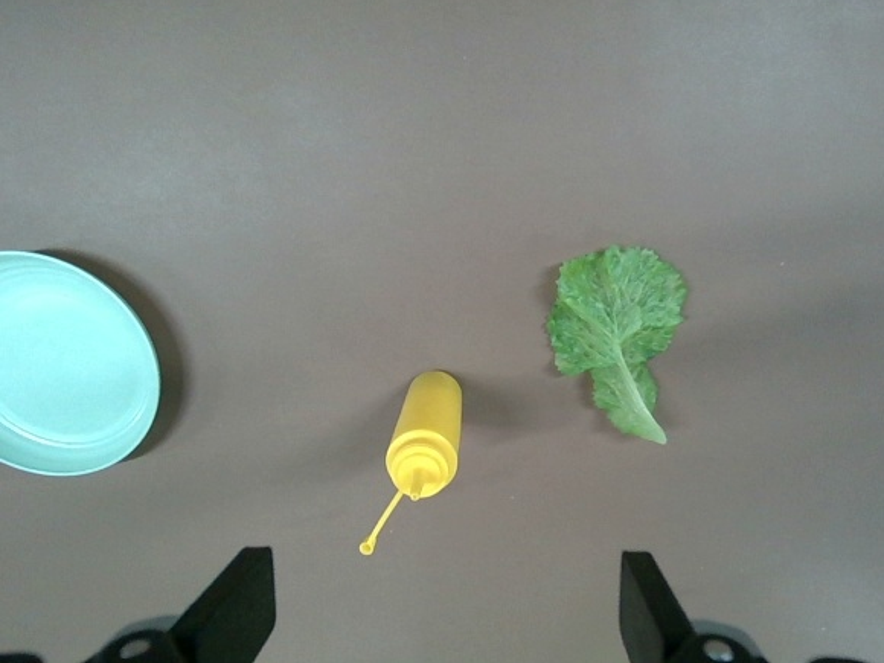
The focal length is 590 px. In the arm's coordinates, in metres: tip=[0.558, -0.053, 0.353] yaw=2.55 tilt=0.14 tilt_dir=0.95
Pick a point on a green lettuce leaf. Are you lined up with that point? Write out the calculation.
Green lettuce leaf: pixel (614, 317)
Spot straight below the gripper: (476, 316)
Error right in the image ≈ 0.114 m
Error up in the image ≈ 0.002 m
Image right, in the arm's axes = (cos(yaw), sin(yaw)) = (cos(2.55), sin(2.55)) = (-0.830, 0.558)
Image up, in the arm's axes = (-sin(yaw), cos(yaw)) = (-0.558, -0.830)
Move = error right × image right + error up × image up = 0.114 × (-0.830, 0.558) + 0.002 × (-0.558, -0.830) = (-0.096, 0.062) m
Goal = tip + move = (0.558, -0.053) + (-0.096, 0.062) = (0.462, 0.009) m
Distance to move = √((-0.096)² + 0.062²) = 0.114 m
Lined up (within 0.02 m)? 0.114 ≥ 0.02, so no
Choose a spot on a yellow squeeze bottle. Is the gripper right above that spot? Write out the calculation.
Yellow squeeze bottle: pixel (421, 454)
Spot straight below the gripper: (476, 316)
Error right in the image ≈ -0.034 m
Error up in the image ≈ -0.063 m
Image right, in the arm's axes = (cos(yaw), sin(yaw)) = (cos(2.55), sin(2.55)) = (-0.830, 0.558)
Image up, in the arm's axes = (-sin(yaw), cos(yaw)) = (-0.558, -0.830)
Move = error right × image right + error up × image up = -0.034 × (-0.830, 0.558) + (-0.063) × (-0.558, -0.830) = (0.063, 0.033) m
Goal = tip + move = (0.558, -0.053) + (0.063, 0.033) = (0.621, -0.020) m
Distance to move = √(0.063² + 0.033²) = 0.071 m
Lined up (within 0.02 m)? 0.071 ≥ 0.02, so no
